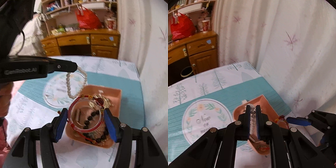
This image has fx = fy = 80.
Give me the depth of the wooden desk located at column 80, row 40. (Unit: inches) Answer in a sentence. The distance from the camera to the wooden desk located at column 80, row 40 comes out to 35.4 in.
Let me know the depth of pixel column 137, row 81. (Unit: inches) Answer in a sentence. Judging by eye, pixel column 137, row 81 is 11.9 in from the camera.
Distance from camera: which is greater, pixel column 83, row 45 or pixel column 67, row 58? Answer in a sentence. Of pixel column 83, row 45 and pixel column 67, row 58, the one farther from the camera is pixel column 83, row 45.
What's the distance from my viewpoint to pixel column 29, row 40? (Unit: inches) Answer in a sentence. Pixel column 29, row 40 has a depth from the camera of 39.6 in.
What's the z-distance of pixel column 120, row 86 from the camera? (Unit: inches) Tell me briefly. Pixel column 120, row 86 sits 11.7 in from the camera.
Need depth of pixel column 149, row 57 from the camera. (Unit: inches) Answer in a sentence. Judging by eye, pixel column 149, row 57 is 7.9 in from the camera.
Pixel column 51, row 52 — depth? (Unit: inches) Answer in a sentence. Pixel column 51, row 52 lies at roughly 45.4 in from the camera.
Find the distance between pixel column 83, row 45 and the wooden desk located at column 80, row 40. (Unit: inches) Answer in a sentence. The real-world distance between pixel column 83, row 45 and the wooden desk located at column 80, row 40 is approximately 4.2 in.
